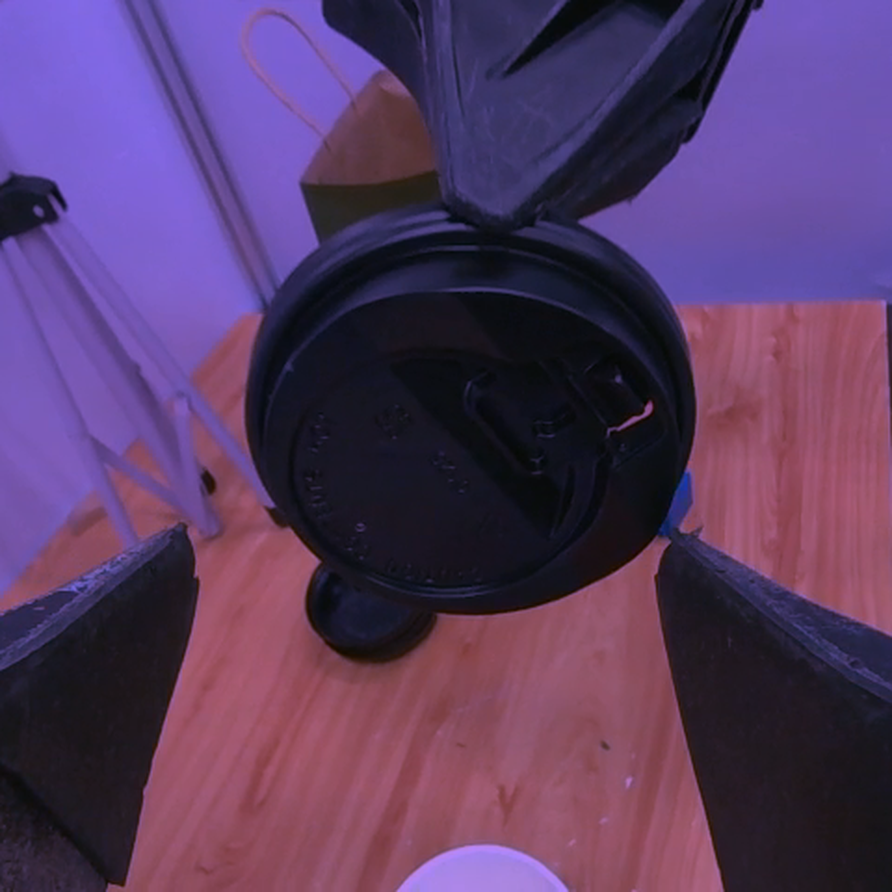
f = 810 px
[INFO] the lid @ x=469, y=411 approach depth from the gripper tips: 2 centimetres
